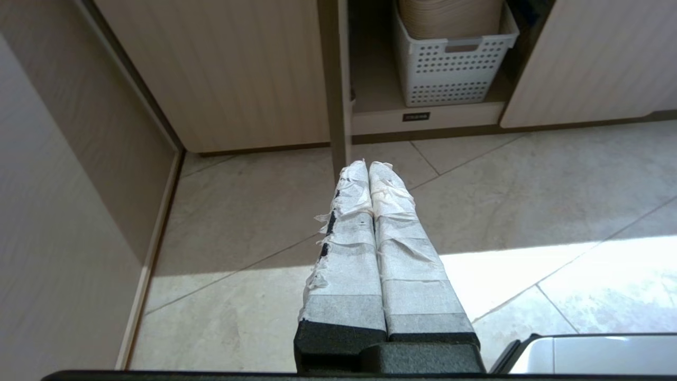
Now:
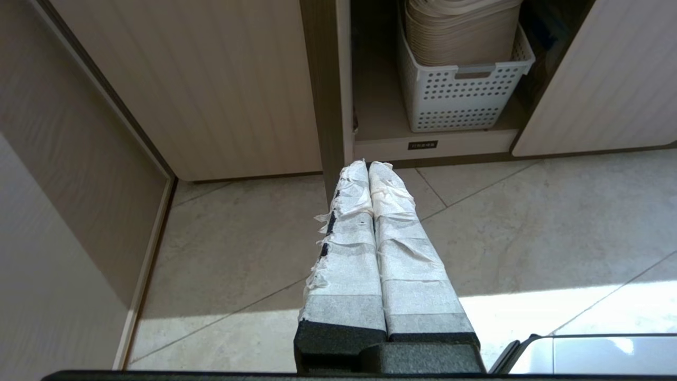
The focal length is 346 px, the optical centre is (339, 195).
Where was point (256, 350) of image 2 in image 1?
[261, 302]
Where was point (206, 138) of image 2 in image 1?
[213, 108]
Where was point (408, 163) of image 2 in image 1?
[403, 136]
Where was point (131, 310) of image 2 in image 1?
[145, 266]
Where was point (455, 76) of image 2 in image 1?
[445, 49]
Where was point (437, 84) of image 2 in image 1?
[428, 58]
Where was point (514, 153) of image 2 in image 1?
[502, 125]
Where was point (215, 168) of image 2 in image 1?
[220, 139]
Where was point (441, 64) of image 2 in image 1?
[432, 37]
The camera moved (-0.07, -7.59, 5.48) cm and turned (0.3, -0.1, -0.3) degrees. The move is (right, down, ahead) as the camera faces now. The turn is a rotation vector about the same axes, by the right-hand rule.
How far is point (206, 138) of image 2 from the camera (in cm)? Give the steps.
In image 1: (213, 108)
Lens distortion: small
Corrected for the turn = (213, 108) rotated by (-0.3, 0.1, 0.3) degrees = (214, 109)
Parallax in y = 109 − 138 = -29 px
Pixels from centre = 109 − 195 = -86 px
Depth = (focal length × move down − pixels from centre × move ahead) ÷ parallax = (346 × (-7.59) − (-86) × 5.48) ÷ (-29) = (-2626.14 − (-471.28)) ÷ (-29) = -2154.86 ÷ (-29) = 74.3 cm
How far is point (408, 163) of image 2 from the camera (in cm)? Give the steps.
In image 1: (403, 136)
Lens distortion: small
Corrected for the turn = (403, 136) rotated by (-0.3, 0.1, 0.3) degrees = (404, 138)
Parallax in y = 138 − 163 = -25 px
Pixels from centre = 138 − 195 = -57 px
Depth = (focal length × move down − pixels from centre × move ahead) ÷ parallax = (346 × (-7.59) − (-57) × 5.48) ÷ (-25) = (-2626.14 − (-312.36)) ÷ (-25) = -2313.78 ÷ (-25) = 92.6 cm
